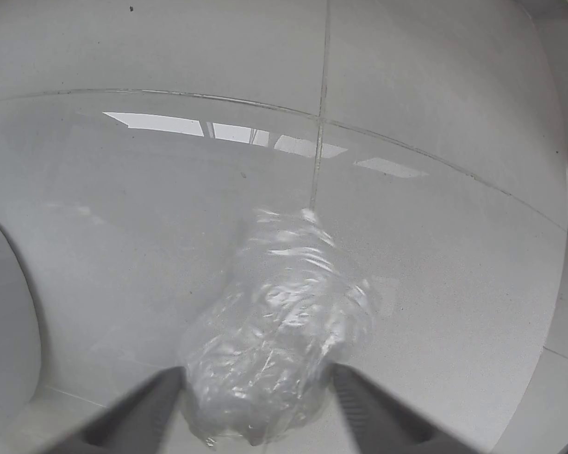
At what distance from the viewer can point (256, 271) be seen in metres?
0.14

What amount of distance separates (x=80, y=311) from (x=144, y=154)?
0.11 meters

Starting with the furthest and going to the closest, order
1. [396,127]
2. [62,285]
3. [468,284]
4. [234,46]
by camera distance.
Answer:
1. [468,284]
2. [396,127]
3. [234,46]
4. [62,285]

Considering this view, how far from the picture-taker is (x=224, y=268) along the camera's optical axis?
138 millimetres

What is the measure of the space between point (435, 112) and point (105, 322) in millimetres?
293

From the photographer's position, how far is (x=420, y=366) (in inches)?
7.17

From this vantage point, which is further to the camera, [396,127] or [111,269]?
[396,127]

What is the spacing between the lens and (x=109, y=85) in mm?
116

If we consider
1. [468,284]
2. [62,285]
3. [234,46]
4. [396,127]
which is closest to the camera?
[62,285]

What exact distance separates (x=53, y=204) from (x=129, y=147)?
0.06 m

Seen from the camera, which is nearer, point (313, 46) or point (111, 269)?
point (111, 269)

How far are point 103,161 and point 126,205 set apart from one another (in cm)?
3.2

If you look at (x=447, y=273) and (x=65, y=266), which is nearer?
(x=65, y=266)

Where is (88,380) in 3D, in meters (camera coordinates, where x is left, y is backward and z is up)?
(0.136, -0.113, -0.108)

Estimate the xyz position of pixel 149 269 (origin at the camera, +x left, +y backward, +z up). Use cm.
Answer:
(7.9, -12.6, -2.4)

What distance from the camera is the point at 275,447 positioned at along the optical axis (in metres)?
0.15

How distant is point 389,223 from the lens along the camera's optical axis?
16.6 centimetres

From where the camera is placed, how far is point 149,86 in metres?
0.12

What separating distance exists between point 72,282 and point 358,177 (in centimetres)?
19.9

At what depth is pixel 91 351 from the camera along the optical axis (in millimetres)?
115

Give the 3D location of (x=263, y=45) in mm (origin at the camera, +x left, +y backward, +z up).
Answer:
(10, -140, 123)

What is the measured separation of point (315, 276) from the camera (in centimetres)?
14.6

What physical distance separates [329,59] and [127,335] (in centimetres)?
23.2
